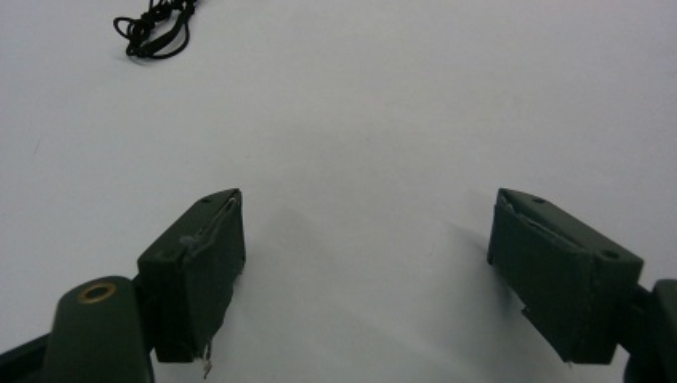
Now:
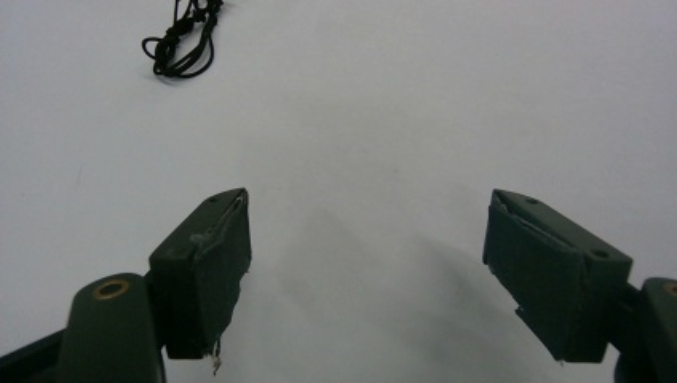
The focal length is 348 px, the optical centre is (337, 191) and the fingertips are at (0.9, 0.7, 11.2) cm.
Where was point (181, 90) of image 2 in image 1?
[153, 71]
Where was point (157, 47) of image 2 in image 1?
[129, 27]
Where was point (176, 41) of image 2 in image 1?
[151, 26]
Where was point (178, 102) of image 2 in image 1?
[148, 81]
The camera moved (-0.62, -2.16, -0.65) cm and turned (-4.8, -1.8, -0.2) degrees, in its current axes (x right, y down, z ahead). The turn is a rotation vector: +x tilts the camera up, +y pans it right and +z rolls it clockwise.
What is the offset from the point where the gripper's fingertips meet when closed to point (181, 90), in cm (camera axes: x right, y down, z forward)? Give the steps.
Match in image 1: (153, 71)
Lens distortion: small
Corrected for the turn = (153, 71) rotated by (4.8, 1.8, 0.2) degrees = (161, 39)
Shift in y = 39 - 90 = -51 px
Pixels from centre = 39 - 191 = -152 px
Depth = (focal length · move down - pixels from centre · move ahead) / shift = (348 · (-2.16) - (-152) · (-0.65)) / (-51) = (-751.68 - 98.8) / (-51) = -850.48 / (-51) = 16.7 cm
Right of the camera = (x - centre x) · depth / focal length = (181 - 337) · 16.7 / 348 = -7.5 cm
Down from the camera = (y - centre y) · depth / focal length = (90 - 191) · 16.7 / 348 = -4.8 cm
Offset = (right, down, depth) - fingertips = (-7.5, -4.8, 16.7) - (0.9, 0.7, 11.2) = (-8.4, -5.5, 5.5) cm
Between the fingers? no
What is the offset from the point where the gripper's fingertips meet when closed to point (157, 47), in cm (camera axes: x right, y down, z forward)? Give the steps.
Match in image 1: (129, 27)
Lens distortion: small
Corrected for the turn = (129, 27) rotated by (4.8, 1.8, 0.2) degrees = (135, -7)
Shift in y = -7 - 47 = -54 px
Pixels from centre = -7 - 191 = -198 px
Depth = (focal length · move down - pixels from centre · move ahead) / shift = (348 · (-2.16) - (-198) · (-0.65)) / (-54) = (-751.68 - 128.7) / (-54) = -880.38 / (-54) = 16.3 cm
Right of the camera = (x - centre x) · depth / focal length = (157 - 337) · 16.3 / 348 = -8.4 cm
Down from the camera = (y - centre y) · depth / focal length = (47 - 191) · 16.3 / 348 = -6.7 cm
Offset = (right, down, depth) - fingertips = (-8.4, -6.7, 16.3) - (0.9, 0.7, 11.2) = (-9.3, -7.4, 5.1) cm
Between the fingers? no
